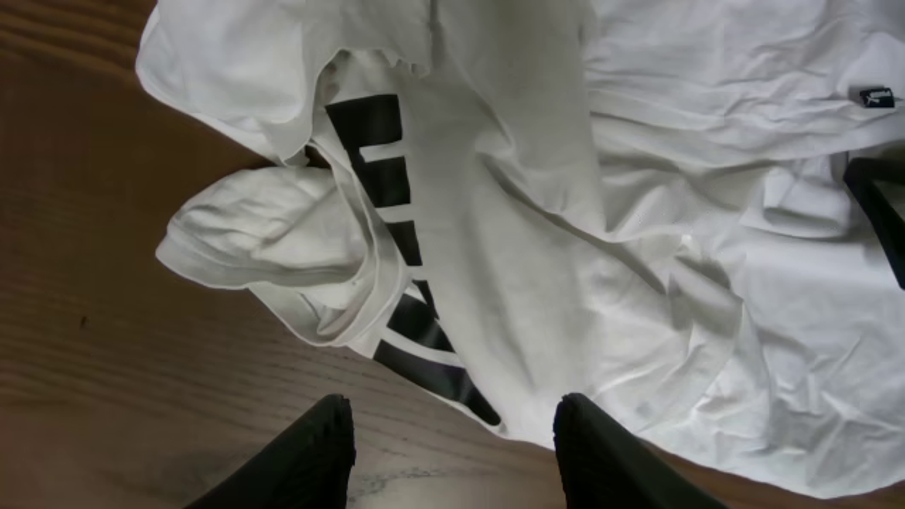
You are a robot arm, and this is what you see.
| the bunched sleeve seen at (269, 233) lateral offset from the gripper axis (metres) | left: 0.098 |
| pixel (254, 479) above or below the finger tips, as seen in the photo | below |
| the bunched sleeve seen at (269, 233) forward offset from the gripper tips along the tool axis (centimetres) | 15.1 |
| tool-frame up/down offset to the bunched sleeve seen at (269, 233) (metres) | down: 0.024 |
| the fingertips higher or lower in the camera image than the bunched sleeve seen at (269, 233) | lower |
